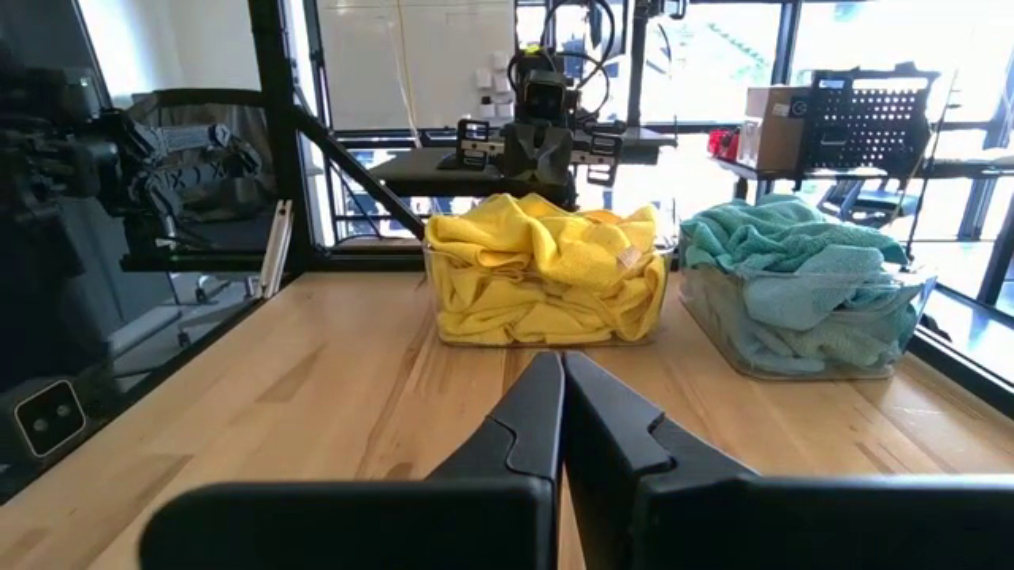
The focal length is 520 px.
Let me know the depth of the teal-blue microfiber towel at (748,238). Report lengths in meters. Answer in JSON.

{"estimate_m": 0.516}

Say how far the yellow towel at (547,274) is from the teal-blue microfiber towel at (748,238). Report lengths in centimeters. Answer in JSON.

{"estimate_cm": 21.0}

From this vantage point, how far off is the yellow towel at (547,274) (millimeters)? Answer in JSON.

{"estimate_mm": 485}

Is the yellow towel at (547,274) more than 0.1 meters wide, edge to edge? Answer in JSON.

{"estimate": true}

